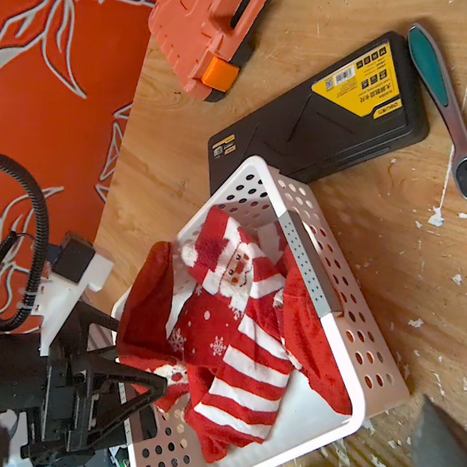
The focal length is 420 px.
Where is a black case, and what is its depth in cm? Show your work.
Location: (305, 133)
Opposite edges: (297, 85), (330, 174)
Apparent span = √((330 − 297)² + (174 − 85)²) = 95 px
Real span ≈ 9.2 cm
Distance from the camera = focal length × real span / apparent span = 420 × 9.2 / 95 = 40.7 cm
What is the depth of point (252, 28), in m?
0.534
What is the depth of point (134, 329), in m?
0.393
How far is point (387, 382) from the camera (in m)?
0.305
